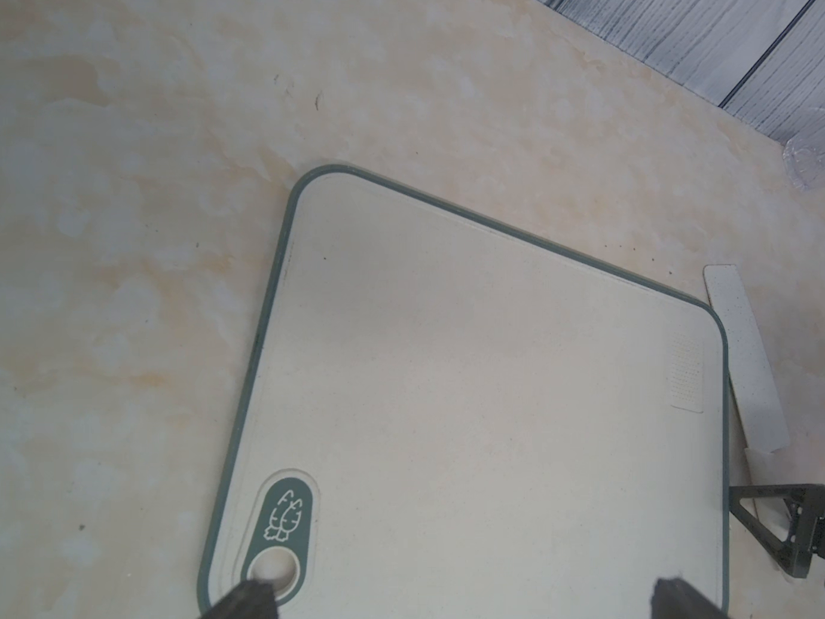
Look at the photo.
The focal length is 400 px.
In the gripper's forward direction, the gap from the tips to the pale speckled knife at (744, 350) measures 11.9 in.
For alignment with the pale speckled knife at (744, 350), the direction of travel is right.
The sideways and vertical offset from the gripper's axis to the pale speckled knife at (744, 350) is 12.2 in to the right and 3.9 in down.
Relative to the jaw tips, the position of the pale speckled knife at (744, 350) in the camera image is higher.
